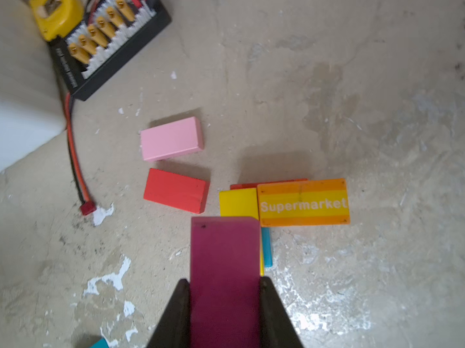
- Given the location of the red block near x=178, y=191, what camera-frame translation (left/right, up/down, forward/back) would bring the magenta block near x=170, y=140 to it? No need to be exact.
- 1 centimetre to the right, 5 centimetres down, 1 centimetre back.
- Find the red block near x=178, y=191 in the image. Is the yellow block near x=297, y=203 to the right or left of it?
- Right.
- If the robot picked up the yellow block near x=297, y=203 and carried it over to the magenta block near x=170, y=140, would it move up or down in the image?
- Up.
